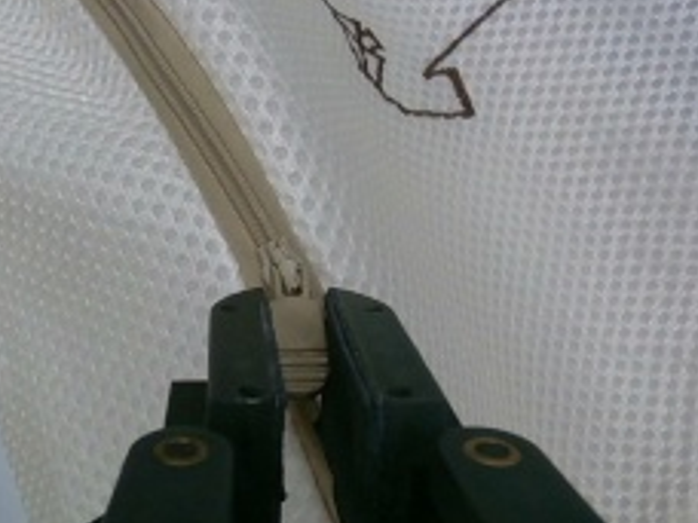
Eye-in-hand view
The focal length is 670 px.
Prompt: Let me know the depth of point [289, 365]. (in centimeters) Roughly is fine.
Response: Looks like 9 centimeters.

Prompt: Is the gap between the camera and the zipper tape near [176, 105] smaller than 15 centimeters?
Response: yes

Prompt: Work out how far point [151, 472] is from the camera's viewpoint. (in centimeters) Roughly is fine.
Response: It's roughly 6 centimeters from the lens.

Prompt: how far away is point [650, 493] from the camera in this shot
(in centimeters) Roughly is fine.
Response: Approximately 15 centimeters.

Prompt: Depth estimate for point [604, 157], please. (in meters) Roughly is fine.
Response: 0.18 meters from the camera.

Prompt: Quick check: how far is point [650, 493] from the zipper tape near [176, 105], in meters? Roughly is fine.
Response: Somewhere around 0.12 meters.

